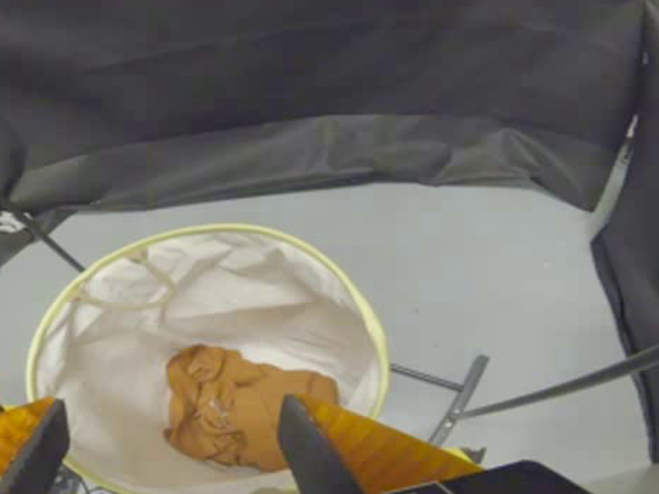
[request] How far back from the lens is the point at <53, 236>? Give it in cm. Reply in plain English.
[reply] In camera coordinates, the point at <53, 236> has a depth of 94.0 centimetres.
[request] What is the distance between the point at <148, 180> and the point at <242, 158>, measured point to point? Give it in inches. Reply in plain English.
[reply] From the point at <148, 180> to the point at <242, 158> it is 9.1 inches.
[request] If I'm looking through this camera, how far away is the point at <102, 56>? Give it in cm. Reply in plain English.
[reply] Looking through the camera, the point at <102, 56> is about 65.5 centimetres away.
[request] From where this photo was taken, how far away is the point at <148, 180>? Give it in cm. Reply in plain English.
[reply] From where the picture was taken, the point at <148, 180> is about 93.5 centimetres away.
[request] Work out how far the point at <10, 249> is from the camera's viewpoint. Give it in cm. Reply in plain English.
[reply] Along the camera's viewing axis, the point at <10, 249> is 89.2 centimetres out.
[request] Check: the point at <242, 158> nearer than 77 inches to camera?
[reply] Yes.
